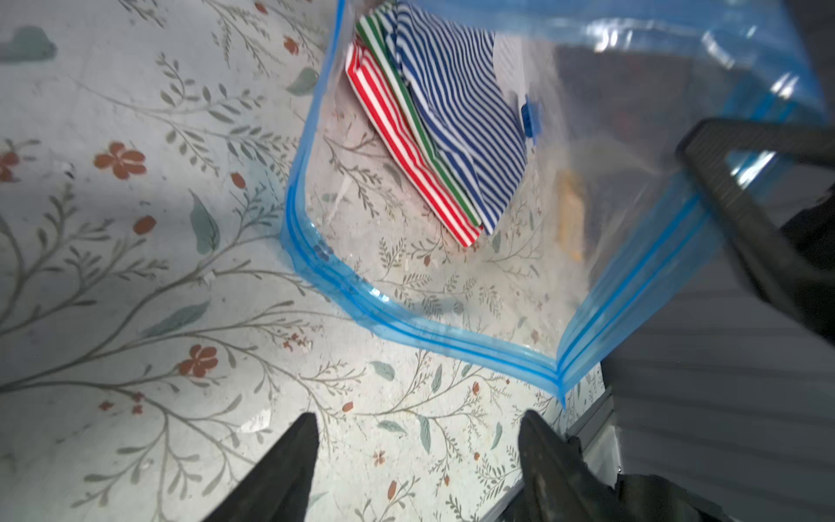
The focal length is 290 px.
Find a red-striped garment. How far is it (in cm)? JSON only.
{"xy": [369, 84], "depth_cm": 21.1}
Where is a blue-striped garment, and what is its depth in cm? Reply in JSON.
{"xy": [442, 53], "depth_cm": 24.6}
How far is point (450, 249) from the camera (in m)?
0.298
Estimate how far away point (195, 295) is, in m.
0.150
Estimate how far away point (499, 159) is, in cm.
29.9
